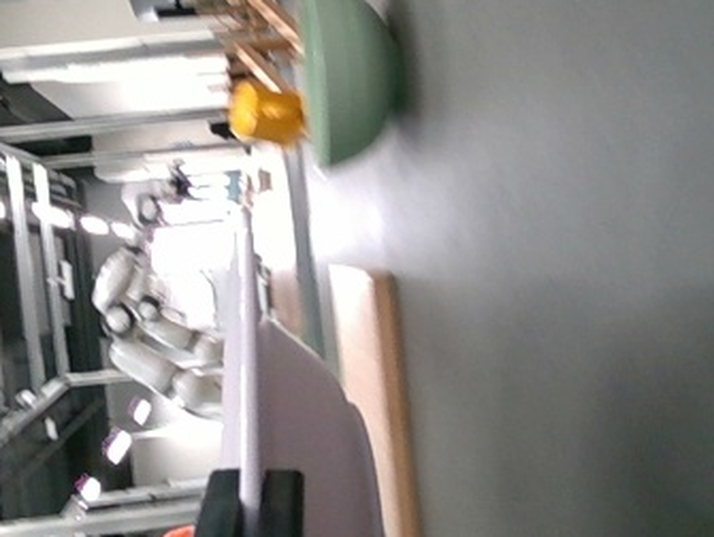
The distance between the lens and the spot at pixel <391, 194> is 631 millimetres.
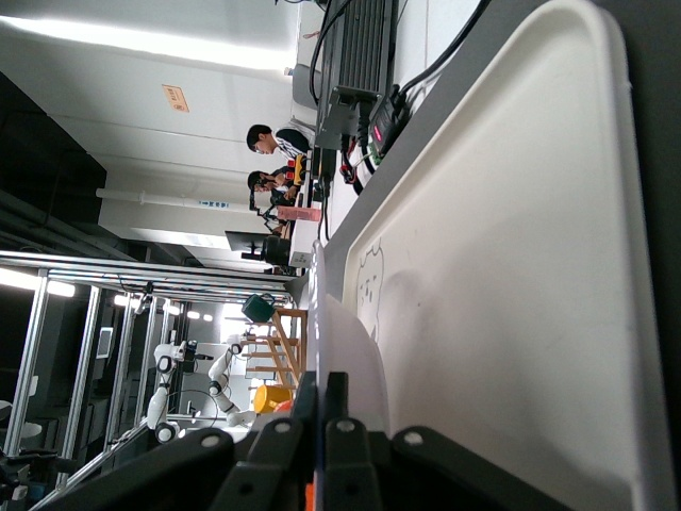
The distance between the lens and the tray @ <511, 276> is 149 millimetres.
